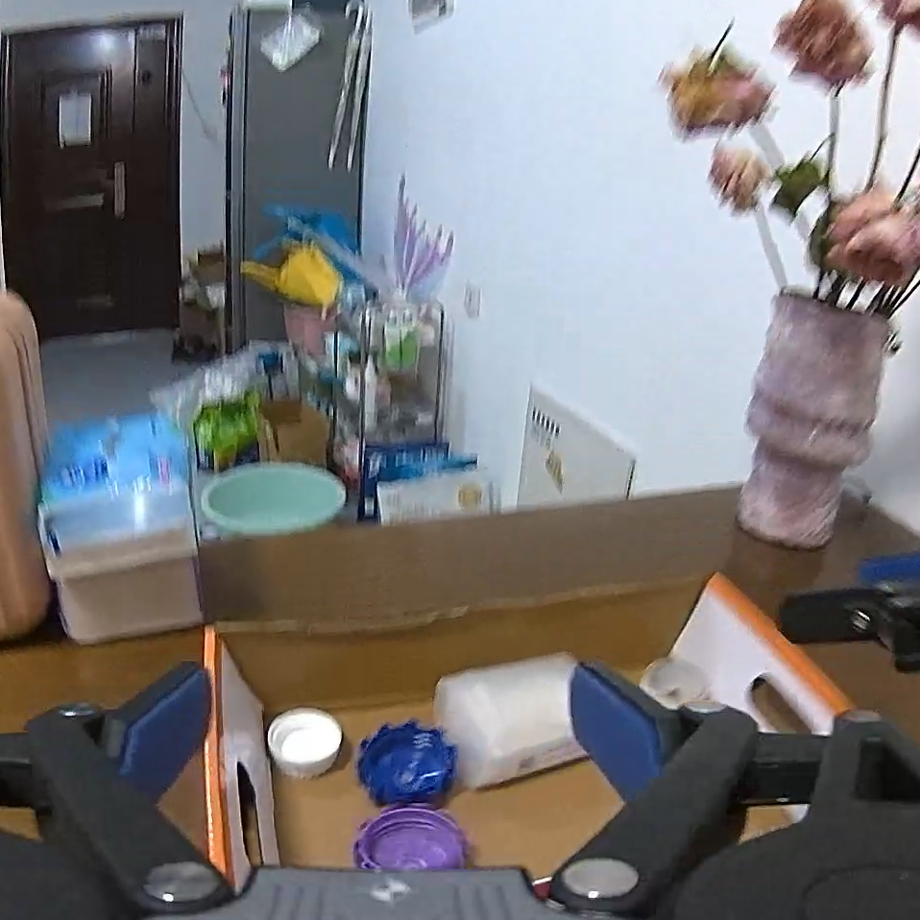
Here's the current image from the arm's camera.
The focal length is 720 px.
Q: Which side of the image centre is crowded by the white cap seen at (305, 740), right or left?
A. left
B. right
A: A
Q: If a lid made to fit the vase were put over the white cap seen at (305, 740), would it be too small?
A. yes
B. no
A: B
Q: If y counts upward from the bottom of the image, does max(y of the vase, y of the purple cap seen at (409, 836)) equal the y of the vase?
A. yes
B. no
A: A
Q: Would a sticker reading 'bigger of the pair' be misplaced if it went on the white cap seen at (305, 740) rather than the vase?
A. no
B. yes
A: B
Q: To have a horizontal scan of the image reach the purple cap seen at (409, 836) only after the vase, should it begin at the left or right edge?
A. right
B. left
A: A
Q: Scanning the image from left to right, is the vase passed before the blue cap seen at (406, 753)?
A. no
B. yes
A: A
